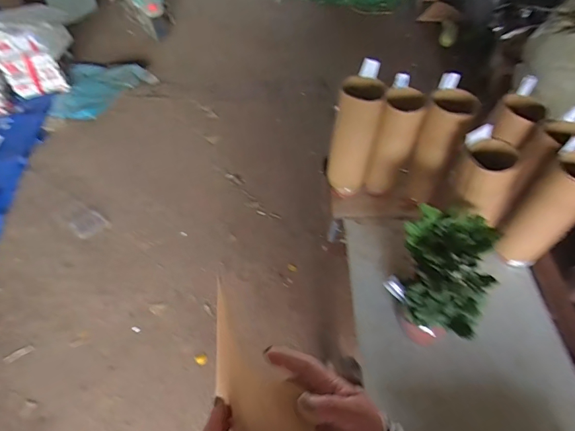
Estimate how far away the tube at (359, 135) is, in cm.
123.7
